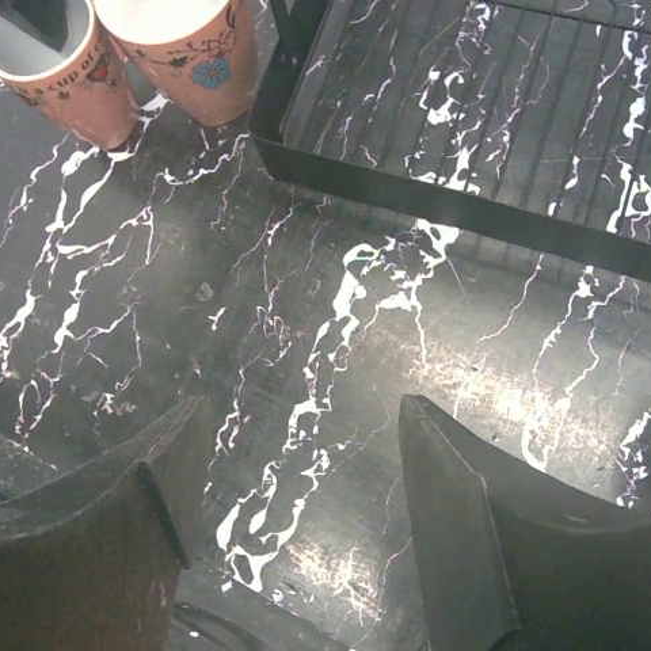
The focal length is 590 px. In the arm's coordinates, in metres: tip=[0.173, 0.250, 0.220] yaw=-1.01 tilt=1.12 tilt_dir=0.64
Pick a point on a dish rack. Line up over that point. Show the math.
Dish rack: at (597, 129)
Going straight down, the gripper lands at: (357, 444)
Offset right in the image ~ 0.157 m
Offset up in the image ~ 0.191 m
Image right, in the arm's axes = (cos(yaw), sin(yaw)) = (cos(-1.01), sin(-1.01)) = (0.532, -0.847)
Image up, in the arm's axes = (-sin(yaw), cos(yaw)) = (0.847, 0.532)
Move = offset right * image right + offset up * image up = 0.157 * (0.532, -0.847) + 0.191 * (0.847, 0.532) = (0.245, -0.031) m
Goal = tip + move = (0.173, 0.250) + (0.245, -0.031) = (0.418, 0.219) m
Length of the move = sqrt(0.245**2 + (-0.031)**2) = 0.247 m
Lined up to begin with (within 0.02 m)? 0.247 >= 0.02, so no
